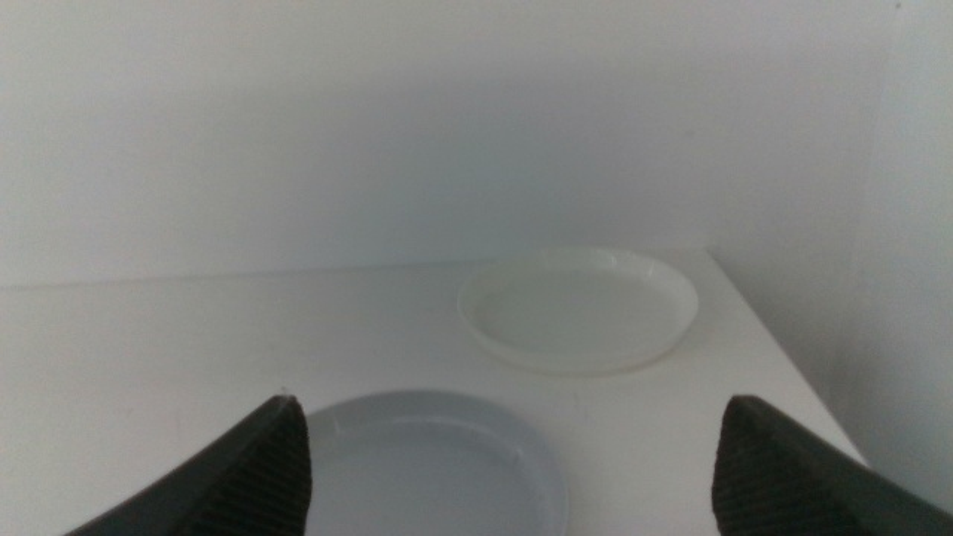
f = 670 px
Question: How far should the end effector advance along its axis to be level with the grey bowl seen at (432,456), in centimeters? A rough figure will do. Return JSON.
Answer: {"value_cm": 24}

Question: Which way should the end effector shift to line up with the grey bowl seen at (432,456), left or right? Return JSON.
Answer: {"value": "left"}

